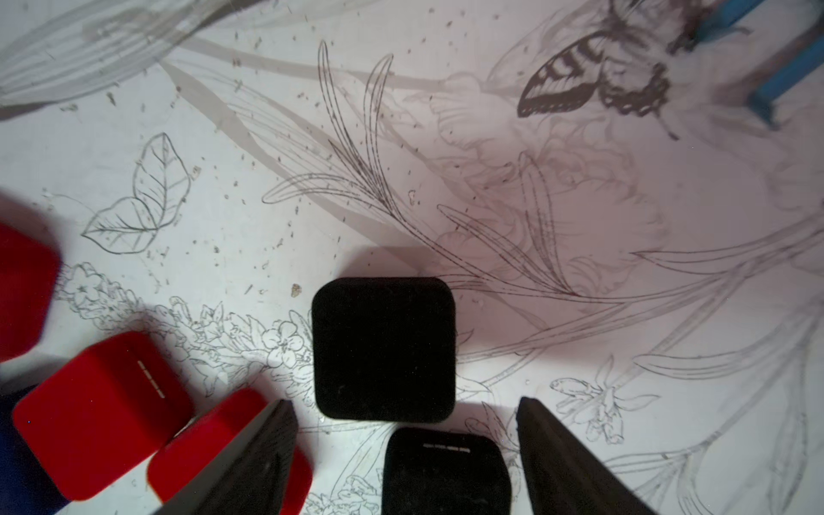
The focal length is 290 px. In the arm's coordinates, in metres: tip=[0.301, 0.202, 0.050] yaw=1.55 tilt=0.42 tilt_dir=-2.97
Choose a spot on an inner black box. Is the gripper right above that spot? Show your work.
Inner black box: at (445, 473)
Spot straight below the gripper: (411, 381)
Offset right in the picture: about 0.015 m
Offset up in the picture: about -0.037 m
Picture right, in the arm's axes = (cos(yaw), sin(yaw)) = (cos(1.55), sin(1.55)) = (0.021, 1.000)
Picture up, in the arm's axes = (-sin(yaw), cos(yaw)) = (-1.000, 0.021)
Move = offset right * picture right + offset up * picture up = 0.015 * (0.021, 1.000) + (-0.037) * (-1.000, 0.021) = (0.037, 0.014) m
Goal = tip + move = (0.301, 0.202) + (0.037, 0.014) = (0.338, 0.216) m
Distance to move = sqrt(0.037^2 + 0.014^2) = 0.040 m
Lined up (within 0.02 m)? 0.040 >= 0.02, so no
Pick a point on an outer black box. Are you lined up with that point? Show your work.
Outer black box: at (383, 348)
Spot straight below the gripper: (411, 381)
Offset right in the picture: about -0.012 m
Offset up in the picture: about 0.013 m
Picture right, in the arm's axes = (cos(yaw), sin(yaw)) = (cos(1.55), sin(1.55)) = (0.021, 1.000)
Picture up, in the arm's axes = (-sin(yaw), cos(yaw)) = (-1.000, 0.021)
Move = offset right * picture right + offset up * picture up = -0.012 * (0.021, 1.000) + 0.013 * (-1.000, 0.021) = (-0.013, -0.012) m
Goal = tip + move = (0.301, 0.202) + (-0.013, -0.012) = (0.288, 0.190) m
Distance to move = sqrt((-0.013)^2 + (-0.012)^2) = 0.018 m
Lined up (within 0.02 m)? 0.018 < 0.02, so yes
